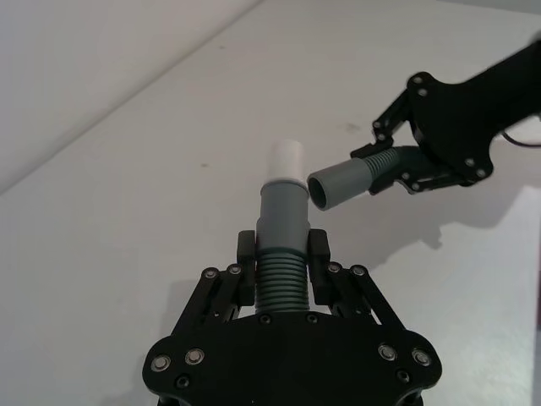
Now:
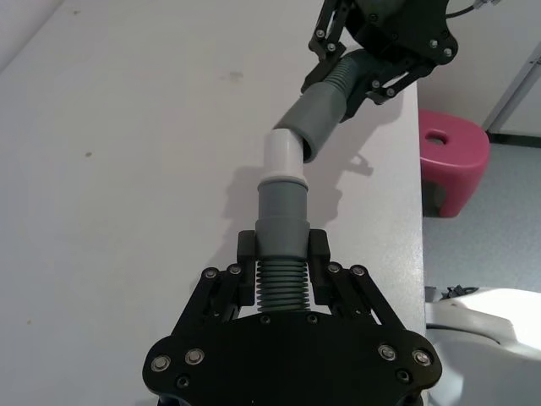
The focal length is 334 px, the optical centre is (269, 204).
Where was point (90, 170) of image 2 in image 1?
[205, 182]
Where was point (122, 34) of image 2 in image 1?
[256, 73]
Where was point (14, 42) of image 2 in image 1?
[170, 65]
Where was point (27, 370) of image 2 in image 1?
[112, 347]
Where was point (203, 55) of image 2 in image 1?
[325, 103]
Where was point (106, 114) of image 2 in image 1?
[228, 137]
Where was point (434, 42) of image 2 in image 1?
moved
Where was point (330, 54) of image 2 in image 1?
moved
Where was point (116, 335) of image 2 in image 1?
hidden
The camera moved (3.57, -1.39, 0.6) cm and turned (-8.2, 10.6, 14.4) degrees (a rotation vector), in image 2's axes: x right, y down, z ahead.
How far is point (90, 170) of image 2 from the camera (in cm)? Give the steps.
Match in image 1: (205, 182)
Lens distortion: small
With the camera's turn undone = (205, 182) rotated by (8.2, -10.6, -14.4) degrees = (127, 157)
Disparity in x = 127 - 90 = 37 px
Pixels from centre = 127 - 269 = -142 px
Depth = (focal length × move right - pixels from centre × move ahead) / disparity = (334 × 3.57 - (-142) × 0.6) / 37 = (1192.38 - (-85.2)) / 37 = 1277.58 / 37 = 34.5 cm
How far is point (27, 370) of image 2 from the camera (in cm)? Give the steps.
Match in image 1: (112, 347)
Lens distortion: small
With the camera's turn undone = (112, 347) rotated by (8.2, -10.6, -14.4) degrees = (80, 348)
Disparity in x = 80 - 27 = 53 px
Pixels from centre = 80 - 269 = -189 px
Depth = (focal length × move right - pixels from centre × move ahead) / disparity = (334 × 3.57 - (-189) × 0.6) / 53 = (1192.38 - (-113.4)) / 53 = 1305.78 / 53 = 24.6 cm
